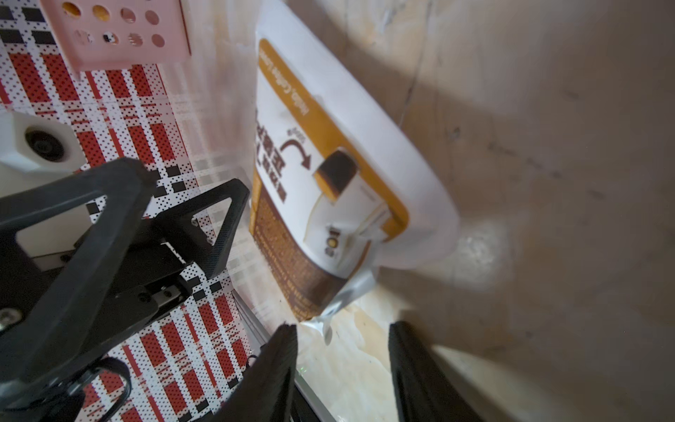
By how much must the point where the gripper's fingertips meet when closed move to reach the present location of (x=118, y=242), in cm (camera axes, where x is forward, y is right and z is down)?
(0.2, -9.2, -3.7)

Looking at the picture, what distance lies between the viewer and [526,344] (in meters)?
0.061

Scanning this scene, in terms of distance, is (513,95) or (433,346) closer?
(513,95)

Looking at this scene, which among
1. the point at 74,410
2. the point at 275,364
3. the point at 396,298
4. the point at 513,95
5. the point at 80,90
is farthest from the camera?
the point at 80,90

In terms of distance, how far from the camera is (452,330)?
7.8cm

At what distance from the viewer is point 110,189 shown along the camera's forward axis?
9.7cm

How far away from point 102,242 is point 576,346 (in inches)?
6.13

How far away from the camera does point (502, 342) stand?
0.066m

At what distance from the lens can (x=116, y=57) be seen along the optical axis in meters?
0.188

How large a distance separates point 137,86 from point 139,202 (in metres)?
0.509

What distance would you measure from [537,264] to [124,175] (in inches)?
5.64

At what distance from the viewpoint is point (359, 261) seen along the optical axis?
0.073m

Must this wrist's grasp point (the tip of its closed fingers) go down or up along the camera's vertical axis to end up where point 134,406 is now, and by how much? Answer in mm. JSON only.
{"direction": "down", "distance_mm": 313}

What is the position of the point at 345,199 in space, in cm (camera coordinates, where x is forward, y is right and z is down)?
(6.5, 0.2, -0.2)

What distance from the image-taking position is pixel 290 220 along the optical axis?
86 mm

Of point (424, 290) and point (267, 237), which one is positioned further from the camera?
point (267, 237)

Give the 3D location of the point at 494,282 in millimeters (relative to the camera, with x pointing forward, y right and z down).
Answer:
(63, 41, 19)

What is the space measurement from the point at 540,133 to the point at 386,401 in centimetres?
13.8

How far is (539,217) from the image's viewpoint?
1.99 inches

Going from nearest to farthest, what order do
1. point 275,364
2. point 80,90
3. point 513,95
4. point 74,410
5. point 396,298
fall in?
point 513,95 → point 275,364 → point 396,298 → point 74,410 → point 80,90

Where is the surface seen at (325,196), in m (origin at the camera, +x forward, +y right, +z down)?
(0.069, -0.004, -0.003)

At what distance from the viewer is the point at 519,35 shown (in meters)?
0.044

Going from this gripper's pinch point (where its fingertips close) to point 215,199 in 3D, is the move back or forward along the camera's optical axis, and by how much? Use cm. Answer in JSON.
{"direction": "forward", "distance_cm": 10.3}

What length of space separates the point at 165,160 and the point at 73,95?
6.05 inches

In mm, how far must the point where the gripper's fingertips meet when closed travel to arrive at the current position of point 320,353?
109

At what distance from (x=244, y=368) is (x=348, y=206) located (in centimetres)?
68.6

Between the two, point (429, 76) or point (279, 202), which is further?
point (279, 202)
